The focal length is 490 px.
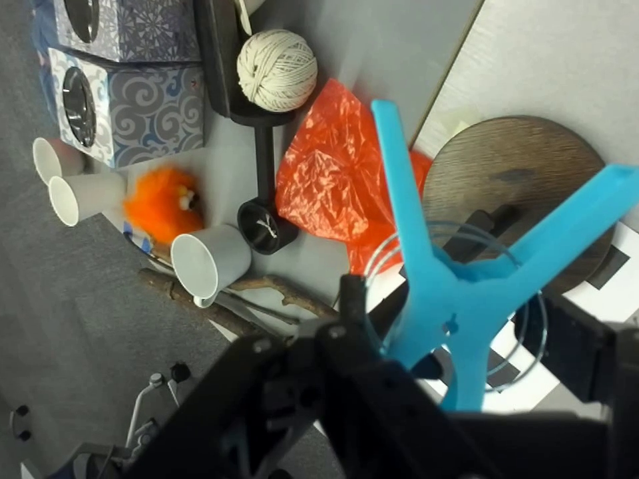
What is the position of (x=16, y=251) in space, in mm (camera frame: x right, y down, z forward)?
(-2017, 83, 3398)

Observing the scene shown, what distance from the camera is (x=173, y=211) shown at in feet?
2.286

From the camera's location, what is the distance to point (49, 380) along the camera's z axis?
3822mm

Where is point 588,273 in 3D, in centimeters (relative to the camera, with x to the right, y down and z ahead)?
(23.1, 2.9, 40.6)

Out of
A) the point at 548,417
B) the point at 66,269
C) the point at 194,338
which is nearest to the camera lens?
the point at 548,417

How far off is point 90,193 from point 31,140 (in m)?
2.369

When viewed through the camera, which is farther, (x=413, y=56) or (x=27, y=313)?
(x=27, y=313)

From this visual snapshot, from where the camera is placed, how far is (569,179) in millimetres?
395

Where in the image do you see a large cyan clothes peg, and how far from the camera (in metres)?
[463, 299], 0.152 metres

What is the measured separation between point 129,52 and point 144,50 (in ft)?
0.055

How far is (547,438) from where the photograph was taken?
0.087m

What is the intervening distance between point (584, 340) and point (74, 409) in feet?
13.817

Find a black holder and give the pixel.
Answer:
(264, 160)

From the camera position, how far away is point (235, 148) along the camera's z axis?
644mm

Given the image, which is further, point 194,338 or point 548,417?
point 194,338

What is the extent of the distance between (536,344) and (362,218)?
0.373m

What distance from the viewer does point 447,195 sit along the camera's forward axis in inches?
18.36

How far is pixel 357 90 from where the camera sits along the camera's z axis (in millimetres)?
507

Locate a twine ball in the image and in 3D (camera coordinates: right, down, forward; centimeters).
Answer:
(277, 70), at (-4.1, -16.6, 48.2)

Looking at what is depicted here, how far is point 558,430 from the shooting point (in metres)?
0.089
